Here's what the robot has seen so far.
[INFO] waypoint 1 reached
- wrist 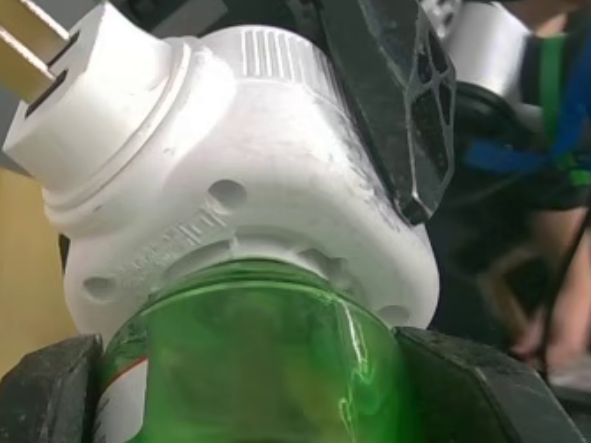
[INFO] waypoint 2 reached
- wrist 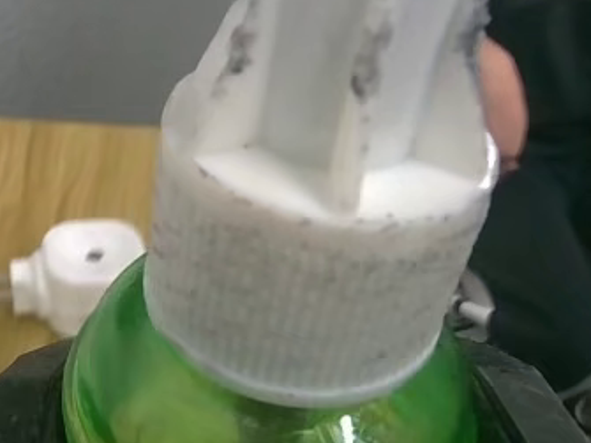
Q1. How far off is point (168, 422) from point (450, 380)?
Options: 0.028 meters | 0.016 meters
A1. 0.028 meters

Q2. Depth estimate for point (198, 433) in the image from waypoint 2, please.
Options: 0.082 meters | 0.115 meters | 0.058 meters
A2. 0.058 meters

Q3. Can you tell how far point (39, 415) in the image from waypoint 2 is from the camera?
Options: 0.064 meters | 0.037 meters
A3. 0.064 meters

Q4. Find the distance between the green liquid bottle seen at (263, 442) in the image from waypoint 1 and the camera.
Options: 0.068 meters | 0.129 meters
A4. 0.068 meters

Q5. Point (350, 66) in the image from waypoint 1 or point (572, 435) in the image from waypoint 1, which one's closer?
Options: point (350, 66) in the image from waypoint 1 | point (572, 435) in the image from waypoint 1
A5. point (572, 435) in the image from waypoint 1

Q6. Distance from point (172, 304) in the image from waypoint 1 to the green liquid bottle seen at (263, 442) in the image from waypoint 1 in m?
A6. 0.021 meters

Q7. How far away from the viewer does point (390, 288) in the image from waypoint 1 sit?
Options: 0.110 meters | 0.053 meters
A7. 0.110 meters

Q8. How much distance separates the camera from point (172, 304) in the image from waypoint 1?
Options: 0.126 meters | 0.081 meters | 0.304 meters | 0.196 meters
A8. 0.081 meters

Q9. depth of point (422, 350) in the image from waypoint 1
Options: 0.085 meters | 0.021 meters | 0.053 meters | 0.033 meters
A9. 0.085 meters

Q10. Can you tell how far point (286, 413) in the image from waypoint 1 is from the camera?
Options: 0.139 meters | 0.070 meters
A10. 0.070 meters

